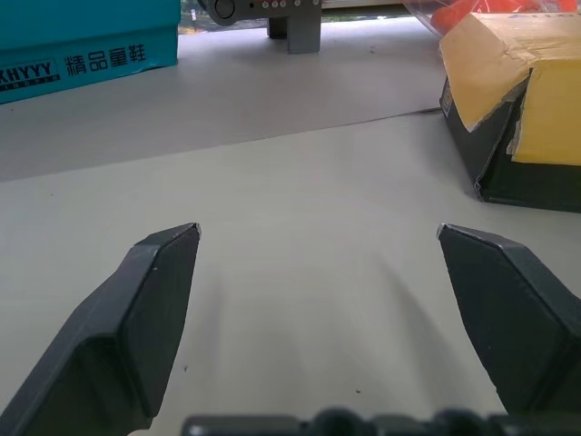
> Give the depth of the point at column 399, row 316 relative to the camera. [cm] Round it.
About 12 cm.
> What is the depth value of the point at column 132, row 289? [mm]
About 64 mm.
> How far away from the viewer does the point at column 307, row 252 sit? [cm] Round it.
About 14 cm.
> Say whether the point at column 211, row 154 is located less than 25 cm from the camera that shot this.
Yes.
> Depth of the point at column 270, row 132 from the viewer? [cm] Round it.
About 22 cm.
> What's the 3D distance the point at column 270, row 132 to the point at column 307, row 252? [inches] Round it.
About 4 in.
